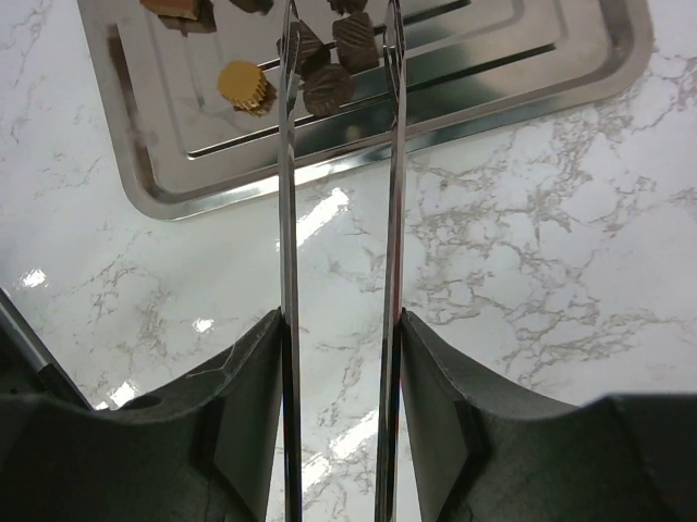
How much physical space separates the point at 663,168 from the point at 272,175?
24.6 centimetres

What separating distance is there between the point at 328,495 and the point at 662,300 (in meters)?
0.25

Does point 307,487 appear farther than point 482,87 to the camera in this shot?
Yes

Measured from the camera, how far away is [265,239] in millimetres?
293

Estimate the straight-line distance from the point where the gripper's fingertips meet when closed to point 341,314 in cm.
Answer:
13.9

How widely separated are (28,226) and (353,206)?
24.6cm

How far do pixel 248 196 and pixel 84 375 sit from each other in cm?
18.5

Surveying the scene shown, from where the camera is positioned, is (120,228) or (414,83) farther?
(120,228)

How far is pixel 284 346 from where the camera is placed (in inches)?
5.45

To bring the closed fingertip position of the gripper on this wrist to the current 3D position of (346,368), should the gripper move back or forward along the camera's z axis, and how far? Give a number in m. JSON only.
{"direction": "forward", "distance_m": 0.138}

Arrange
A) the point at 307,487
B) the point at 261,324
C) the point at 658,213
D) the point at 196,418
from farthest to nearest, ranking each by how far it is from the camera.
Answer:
the point at 307,487 → the point at 658,213 → the point at 261,324 → the point at 196,418

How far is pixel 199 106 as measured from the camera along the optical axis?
0.30 metres

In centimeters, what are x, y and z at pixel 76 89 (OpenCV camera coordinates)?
(-19.8, -12.7, 30.9)

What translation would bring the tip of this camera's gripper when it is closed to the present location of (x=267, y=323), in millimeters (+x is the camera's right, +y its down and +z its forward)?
(-22, -2, -20)

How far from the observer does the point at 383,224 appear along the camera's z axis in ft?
0.93

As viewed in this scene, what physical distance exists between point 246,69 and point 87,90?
0.13 m

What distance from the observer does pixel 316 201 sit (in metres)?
0.29

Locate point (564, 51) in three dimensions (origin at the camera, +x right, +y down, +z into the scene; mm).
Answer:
(137, -132, 264)

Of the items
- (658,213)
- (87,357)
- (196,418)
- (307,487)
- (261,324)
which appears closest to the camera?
(196,418)

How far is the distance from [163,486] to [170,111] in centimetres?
29.6

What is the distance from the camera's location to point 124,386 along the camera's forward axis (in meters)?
0.31

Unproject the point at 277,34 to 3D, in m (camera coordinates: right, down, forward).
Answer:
(-0.047, -0.155, 0.288)

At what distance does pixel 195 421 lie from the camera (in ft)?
0.20

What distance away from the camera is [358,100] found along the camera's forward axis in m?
0.28

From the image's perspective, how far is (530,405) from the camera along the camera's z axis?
6.9 cm

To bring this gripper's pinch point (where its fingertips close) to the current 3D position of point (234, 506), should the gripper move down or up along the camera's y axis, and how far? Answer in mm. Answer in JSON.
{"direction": "down", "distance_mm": 26}

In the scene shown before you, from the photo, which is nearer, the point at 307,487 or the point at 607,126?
the point at 607,126
